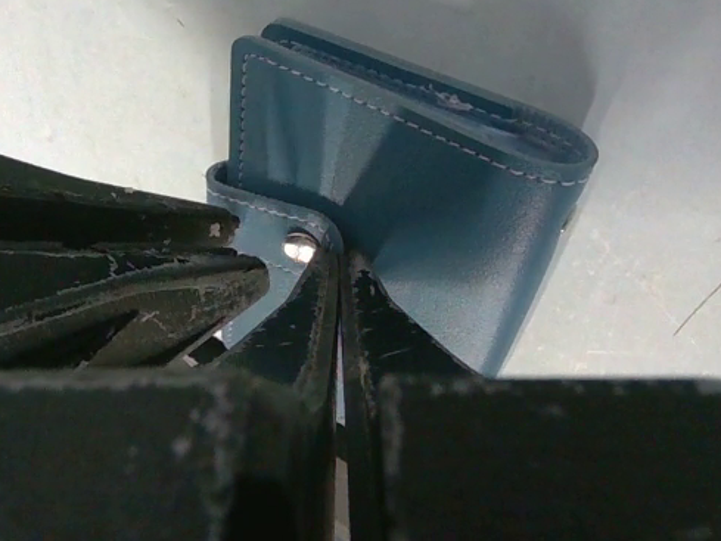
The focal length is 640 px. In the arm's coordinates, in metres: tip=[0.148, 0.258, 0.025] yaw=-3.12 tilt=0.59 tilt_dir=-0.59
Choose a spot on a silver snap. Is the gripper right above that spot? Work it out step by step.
Silver snap: pixel (300, 245)
Spot straight below the gripper: (368, 231)
Offset right in the picture ≈ -0.009 m
Offset up in the picture ≈ 0.003 m
Picture right, in the arm's axes = (cos(yaw), sin(yaw)) = (cos(-3.12), sin(-3.12)) = (-1.000, -0.022)
Picture up, in the arm's axes = (-sin(yaw), cos(yaw)) = (0.022, -1.000)
Move = offset right × picture right + offset up × picture up = -0.009 × (-1.000, -0.022) + 0.003 × (0.022, -1.000) = (0.009, -0.003) m
New position = tip + move = (0.148, 0.258) + (0.009, -0.003) = (0.157, 0.255) m
Length of the move = √(0.009² + (-0.003)²) = 0.009 m
Lined up (within 0.02 m)? 0.009 < 0.02, so yes
